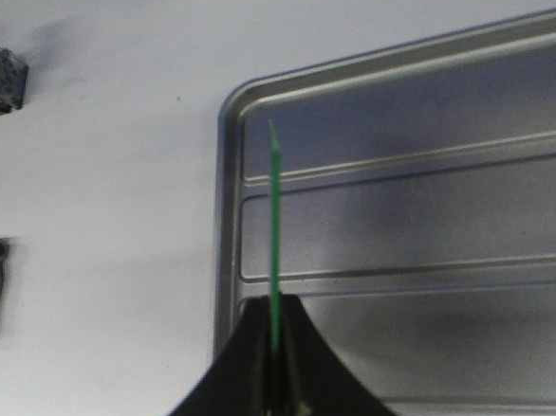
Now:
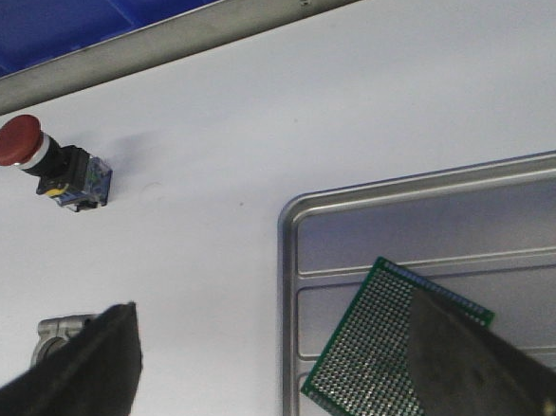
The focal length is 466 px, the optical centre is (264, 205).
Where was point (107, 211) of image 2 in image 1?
[22, 116]
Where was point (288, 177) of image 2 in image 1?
[236, 63]
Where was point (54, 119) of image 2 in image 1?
out of view
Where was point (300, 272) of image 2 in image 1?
[246, 178]
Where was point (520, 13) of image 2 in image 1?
out of view
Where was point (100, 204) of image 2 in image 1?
[13, 107]
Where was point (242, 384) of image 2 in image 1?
[175, 312]
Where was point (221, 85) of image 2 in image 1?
out of view
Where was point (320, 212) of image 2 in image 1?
[273, 103]
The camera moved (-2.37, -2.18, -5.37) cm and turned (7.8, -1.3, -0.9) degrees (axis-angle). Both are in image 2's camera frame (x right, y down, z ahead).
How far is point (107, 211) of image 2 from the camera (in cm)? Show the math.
In image 1: (22, 116)
Lens distortion: small
Without the rotation = (22, 116) rotated by (-7.8, 1.3, 0.9) degrees = (40, 178)
Disparity in x = 40 - 107 = -67 px
Pixels from centre = 40 - 264 = -224 px
Depth = (focal length * move right - pixels from centre * move ahead) / disparity = (466 * (-2.37) - (-224) * (-5.37)) / (-67) = (-1104.42 - 1202.88) / (-67) = -2307.3 / (-67) = 34.4 cm
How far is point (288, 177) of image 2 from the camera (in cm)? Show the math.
In image 1: (236, 63)
Lens distortion: small
Without the rotation = (236, 63) rotated by (-7.8, 1.3, 0.9) degrees = (249, 130)
Disparity in y = 130 - 177 = -47 px
Pixels from centre = 130 - 205 = -75 px
Depth = (focal length * move down - pixels from centre * move ahead) / disparity = (466 * (-2.18) - (-75) * (-5.37)) / (-47) = (-1015.88 - 402.75) / (-47) = -1418.63 / (-47) = 30.2 cm
